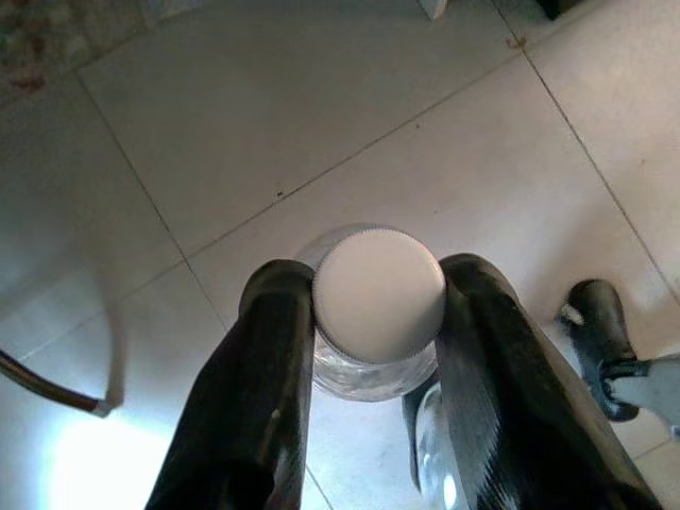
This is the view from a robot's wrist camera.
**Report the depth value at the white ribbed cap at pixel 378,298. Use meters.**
0.087

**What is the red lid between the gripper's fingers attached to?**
The lid is white, not red, and it is on a clear container.

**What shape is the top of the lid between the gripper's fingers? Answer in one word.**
Round

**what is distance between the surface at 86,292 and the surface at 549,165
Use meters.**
0.714

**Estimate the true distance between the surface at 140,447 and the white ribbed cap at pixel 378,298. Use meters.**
0.717

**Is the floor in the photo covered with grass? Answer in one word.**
No

